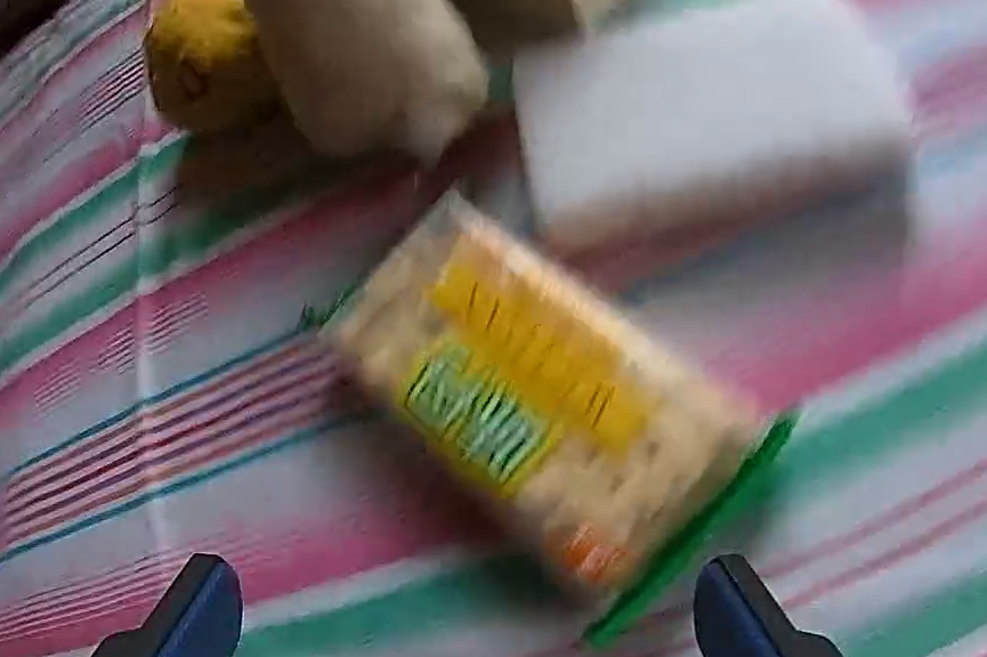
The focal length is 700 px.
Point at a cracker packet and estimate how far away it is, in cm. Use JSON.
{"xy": [540, 415], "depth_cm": 14.1}
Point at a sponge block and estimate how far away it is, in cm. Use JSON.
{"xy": [710, 119], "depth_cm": 14.8}
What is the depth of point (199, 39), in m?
0.187
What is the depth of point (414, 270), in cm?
16.3
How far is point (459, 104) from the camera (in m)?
0.175
